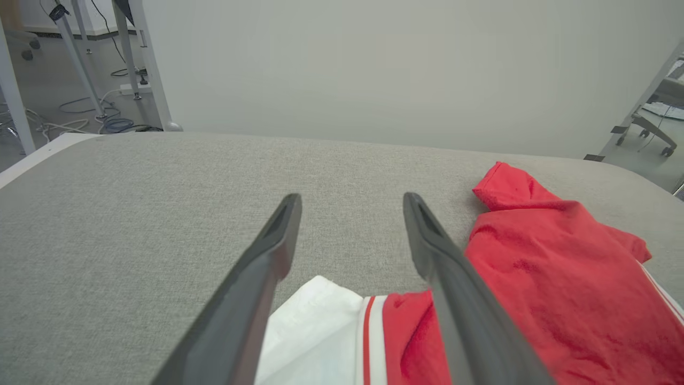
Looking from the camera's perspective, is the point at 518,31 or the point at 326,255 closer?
the point at 326,255

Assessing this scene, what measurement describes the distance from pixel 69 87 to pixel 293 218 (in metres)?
2.04

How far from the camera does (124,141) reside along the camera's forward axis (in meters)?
0.37

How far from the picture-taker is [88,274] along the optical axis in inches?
7.81

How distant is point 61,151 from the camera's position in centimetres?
35.4

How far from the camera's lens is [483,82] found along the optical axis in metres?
0.59

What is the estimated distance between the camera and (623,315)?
0.18 meters

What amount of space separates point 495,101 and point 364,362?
2.205 feet

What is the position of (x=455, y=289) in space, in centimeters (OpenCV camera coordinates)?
(2.9, 2.7, 6.5)

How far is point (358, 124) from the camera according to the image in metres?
0.66

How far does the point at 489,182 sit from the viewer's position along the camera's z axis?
0.31m

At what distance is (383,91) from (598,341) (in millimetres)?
555

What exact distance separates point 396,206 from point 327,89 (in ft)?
1.34

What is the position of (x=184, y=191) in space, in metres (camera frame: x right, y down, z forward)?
(-0.173, 0.008, 0.285)

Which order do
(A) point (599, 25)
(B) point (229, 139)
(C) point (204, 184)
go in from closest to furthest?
(C) point (204, 184)
(B) point (229, 139)
(A) point (599, 25)

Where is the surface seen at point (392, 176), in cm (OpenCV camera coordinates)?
(7.0, -1.1, 35.4)

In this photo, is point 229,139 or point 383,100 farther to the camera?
point 383,100

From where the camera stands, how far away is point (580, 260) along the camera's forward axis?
0.660ft

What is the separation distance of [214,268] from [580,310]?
0.934ft

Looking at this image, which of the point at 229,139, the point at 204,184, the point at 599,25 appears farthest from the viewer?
the point at 599,25

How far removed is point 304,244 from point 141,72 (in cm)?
177.6

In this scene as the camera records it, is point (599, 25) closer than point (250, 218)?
No

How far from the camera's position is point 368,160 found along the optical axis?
38.5cm
